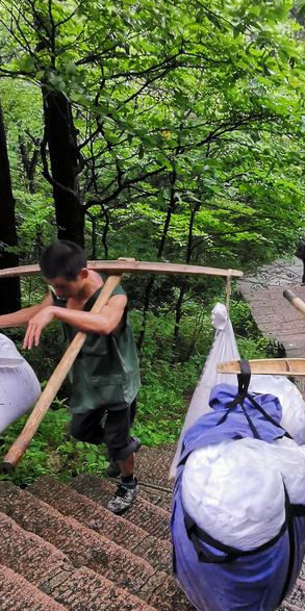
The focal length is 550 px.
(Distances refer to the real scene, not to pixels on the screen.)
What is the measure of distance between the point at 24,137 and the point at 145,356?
509 centimetres

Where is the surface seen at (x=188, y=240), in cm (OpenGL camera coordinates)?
(54, 84, -787)

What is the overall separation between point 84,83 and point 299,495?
4.55m

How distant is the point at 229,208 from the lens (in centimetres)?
739

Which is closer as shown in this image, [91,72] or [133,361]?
[133,361]

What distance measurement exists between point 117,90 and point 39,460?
370cm

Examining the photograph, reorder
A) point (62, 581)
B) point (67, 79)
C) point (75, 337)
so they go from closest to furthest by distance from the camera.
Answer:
point (62, 581) < point (75, 337) < point (67, 79)

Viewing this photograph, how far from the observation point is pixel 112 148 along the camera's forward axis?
6.35 metres

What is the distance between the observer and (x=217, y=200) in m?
7.17

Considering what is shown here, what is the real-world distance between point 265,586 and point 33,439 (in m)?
3.34

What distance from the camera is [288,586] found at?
2385mm

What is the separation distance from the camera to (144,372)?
25.1 feet

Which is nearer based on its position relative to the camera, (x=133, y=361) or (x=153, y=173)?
(x=133, y=361)

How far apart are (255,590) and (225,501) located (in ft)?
1.62

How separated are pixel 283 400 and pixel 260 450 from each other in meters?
0.58

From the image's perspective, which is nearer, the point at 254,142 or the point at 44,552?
the point at 44,552

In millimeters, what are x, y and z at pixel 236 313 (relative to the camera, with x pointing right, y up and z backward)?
(1732, -219, -11102)

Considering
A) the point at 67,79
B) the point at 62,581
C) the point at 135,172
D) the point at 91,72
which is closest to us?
the point at 62,581

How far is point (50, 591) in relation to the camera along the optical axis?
2794mm

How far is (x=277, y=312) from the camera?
12.5 metres

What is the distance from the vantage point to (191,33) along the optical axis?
17.4 feet

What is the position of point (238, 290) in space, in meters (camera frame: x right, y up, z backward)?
(2.12, 0.29, -13.31)

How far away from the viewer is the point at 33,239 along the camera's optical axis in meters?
10.7
